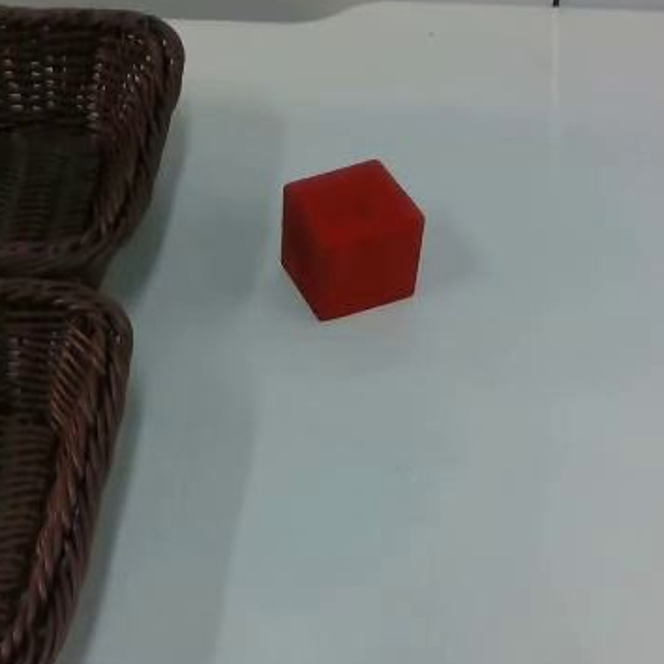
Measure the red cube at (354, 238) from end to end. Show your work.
Real size: about 7.2 cm
Opposite edges: (282, 259), (425, 219)
Size in the image = sqrt((425 - 282)^2 + (259 - 219)^2) = 148 px
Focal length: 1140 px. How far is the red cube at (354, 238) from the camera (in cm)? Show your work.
Depth = focal length * real size / size in the image = 1140 * 7.2 / 148 = 55.5 cm
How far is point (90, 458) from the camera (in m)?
0.420
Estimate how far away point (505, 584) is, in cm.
44.1
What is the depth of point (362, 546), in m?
0.456
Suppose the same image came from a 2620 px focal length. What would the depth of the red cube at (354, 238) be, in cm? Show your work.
Depth = focal length * real size / size in the image = 2620 * 7.2 / 148 = 127.5 cm
